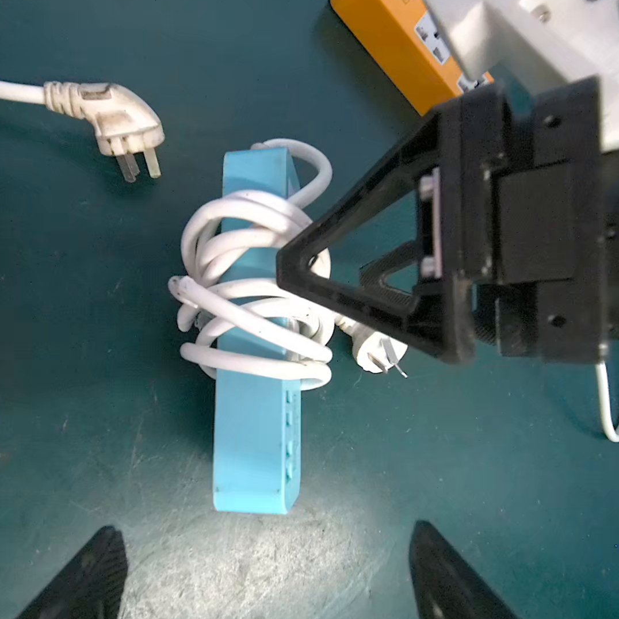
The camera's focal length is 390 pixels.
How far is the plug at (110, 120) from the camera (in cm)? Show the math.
Actual size ≈ 2.8 cm
Edge pixels: (95, 137), (135, 94)
Size in the image = √((135 − 95)² + (137 − 94)²) = 59 px
Depth = focal length × actual size / size in the image = 390 × 2.8 / 59 = 18.5 cm
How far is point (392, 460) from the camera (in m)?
0.26
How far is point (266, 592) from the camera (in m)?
0.22
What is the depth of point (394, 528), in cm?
25.5
